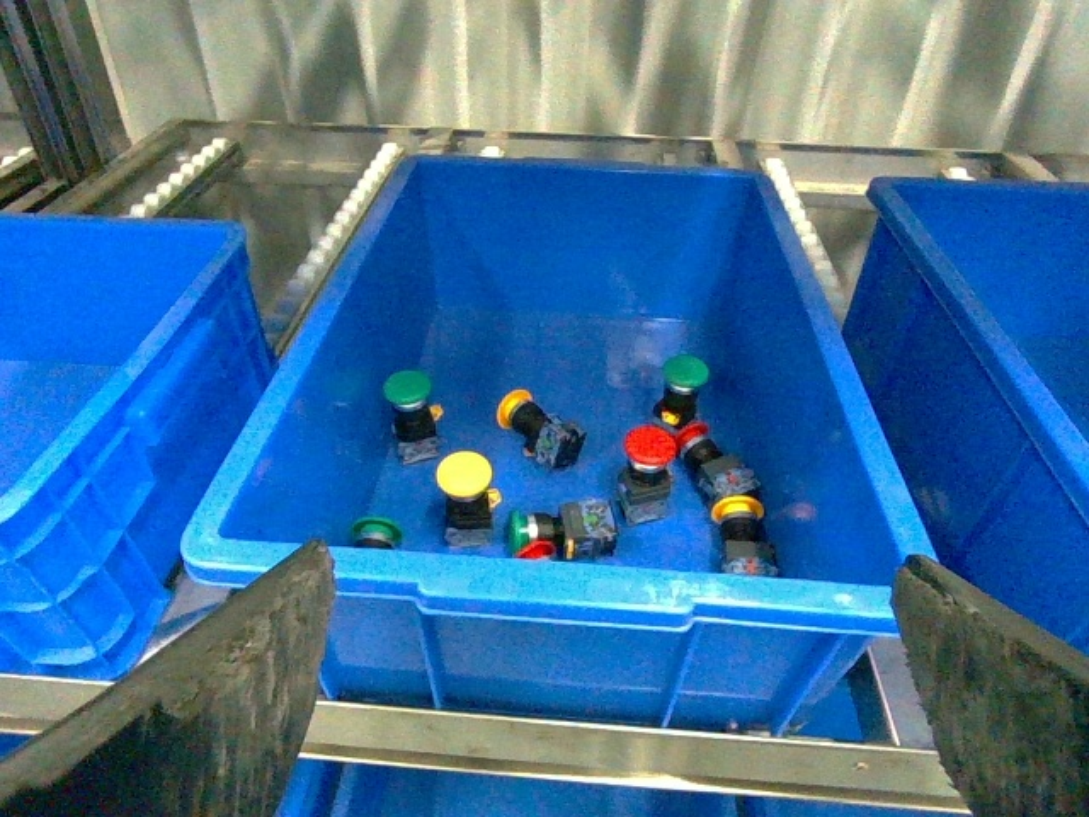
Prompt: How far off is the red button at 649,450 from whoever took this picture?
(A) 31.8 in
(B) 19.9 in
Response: (B) 19.9 in

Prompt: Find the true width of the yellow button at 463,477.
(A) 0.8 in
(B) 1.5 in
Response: (B) 1.5 in

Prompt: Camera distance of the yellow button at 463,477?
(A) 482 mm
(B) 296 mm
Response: (A) 482 mm

